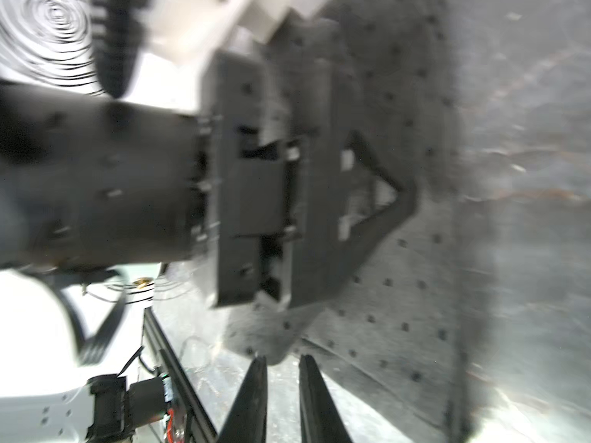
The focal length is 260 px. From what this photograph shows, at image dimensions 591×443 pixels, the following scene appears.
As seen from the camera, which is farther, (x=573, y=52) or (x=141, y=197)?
(x=573, y=52)

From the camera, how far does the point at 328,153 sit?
0.272ft

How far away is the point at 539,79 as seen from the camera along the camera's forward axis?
0.115 m

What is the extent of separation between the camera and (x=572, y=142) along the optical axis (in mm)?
106

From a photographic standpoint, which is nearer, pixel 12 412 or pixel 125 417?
pixel 12 412

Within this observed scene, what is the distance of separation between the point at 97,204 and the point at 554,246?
6.58 inches

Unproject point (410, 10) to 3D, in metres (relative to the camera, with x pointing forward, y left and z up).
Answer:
(0.162, -0.070, 0.120)

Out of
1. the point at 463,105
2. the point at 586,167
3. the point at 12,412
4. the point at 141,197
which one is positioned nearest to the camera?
the point at 141,197

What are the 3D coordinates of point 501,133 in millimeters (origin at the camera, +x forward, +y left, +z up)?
(123, -94, 37)

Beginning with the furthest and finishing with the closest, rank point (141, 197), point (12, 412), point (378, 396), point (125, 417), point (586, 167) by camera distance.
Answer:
point (125, 417), point (12, 412), point (378, 396), point (586, 167), point (141, 197)

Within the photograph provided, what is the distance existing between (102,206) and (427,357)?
15.9 centimetres

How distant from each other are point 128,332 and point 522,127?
0.885 metres

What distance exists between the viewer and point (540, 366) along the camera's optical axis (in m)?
0.107

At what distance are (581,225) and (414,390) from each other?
0.102 metres

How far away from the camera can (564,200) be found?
0.350ft

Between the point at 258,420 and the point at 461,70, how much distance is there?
16.9 cm

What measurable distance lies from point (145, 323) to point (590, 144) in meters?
0.835

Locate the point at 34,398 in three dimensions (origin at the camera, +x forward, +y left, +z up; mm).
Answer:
(300, 320, -202)

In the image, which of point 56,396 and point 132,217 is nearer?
point 132,217

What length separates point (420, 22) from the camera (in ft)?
0.515

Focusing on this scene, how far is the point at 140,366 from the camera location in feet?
1.723

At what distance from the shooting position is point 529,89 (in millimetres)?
117

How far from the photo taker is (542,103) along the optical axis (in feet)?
0.373
